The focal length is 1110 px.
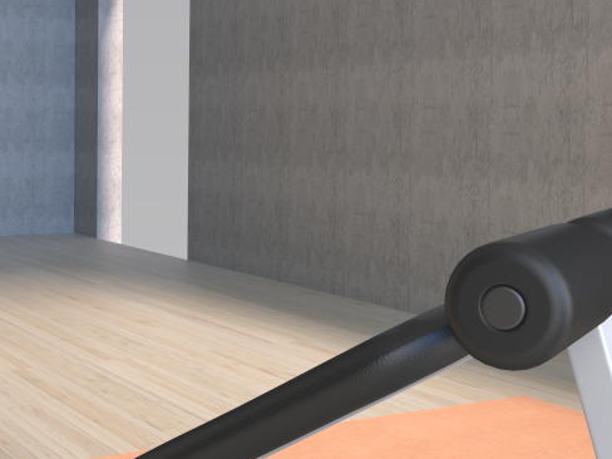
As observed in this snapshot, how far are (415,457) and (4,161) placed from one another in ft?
19.3

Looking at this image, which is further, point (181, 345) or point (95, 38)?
point (95, 38)

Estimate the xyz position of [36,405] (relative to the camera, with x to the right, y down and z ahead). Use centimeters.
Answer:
(-79, 51, 323)

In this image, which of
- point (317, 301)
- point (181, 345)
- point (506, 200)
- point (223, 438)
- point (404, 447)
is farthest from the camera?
point (317, 301)

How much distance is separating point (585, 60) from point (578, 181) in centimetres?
44

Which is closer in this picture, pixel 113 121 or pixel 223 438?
pixel 223 438

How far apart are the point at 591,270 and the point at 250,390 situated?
279cm

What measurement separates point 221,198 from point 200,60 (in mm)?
861

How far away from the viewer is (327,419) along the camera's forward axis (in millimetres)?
824

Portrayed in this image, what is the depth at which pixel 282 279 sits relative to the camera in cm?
593

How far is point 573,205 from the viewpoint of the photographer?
13.8 feet

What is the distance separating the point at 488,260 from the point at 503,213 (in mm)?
3872

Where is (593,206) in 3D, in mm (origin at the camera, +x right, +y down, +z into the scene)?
(1041, -87, 4132)

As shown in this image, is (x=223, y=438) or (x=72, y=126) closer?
(x=223, y=438)

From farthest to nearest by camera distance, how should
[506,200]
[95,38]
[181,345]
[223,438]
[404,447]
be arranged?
[95,38]
[506,200]
[181,345]
[404,447]
[223,438]

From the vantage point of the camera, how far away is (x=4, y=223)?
810cm

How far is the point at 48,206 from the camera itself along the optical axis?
27.1ft

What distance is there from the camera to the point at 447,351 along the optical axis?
81cm

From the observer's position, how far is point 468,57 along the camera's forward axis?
4.65 m

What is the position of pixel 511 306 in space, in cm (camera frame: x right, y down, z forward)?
(13, 5, 70)

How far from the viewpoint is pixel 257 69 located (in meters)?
6.06

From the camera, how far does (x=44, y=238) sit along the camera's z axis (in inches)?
312

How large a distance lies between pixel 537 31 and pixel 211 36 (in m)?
2.63
